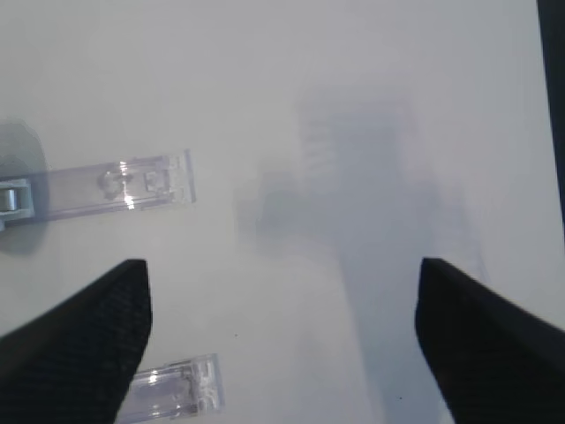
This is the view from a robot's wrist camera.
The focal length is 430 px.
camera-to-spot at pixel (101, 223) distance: 30.0 centimeters
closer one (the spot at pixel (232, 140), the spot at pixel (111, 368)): the spot at pixel (111, 368)
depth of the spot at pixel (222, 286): 30.8 centimeters
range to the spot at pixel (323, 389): 31.7 centimeters
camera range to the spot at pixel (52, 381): 7.4 centimeters
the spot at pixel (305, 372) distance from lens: 31.6 centimeters
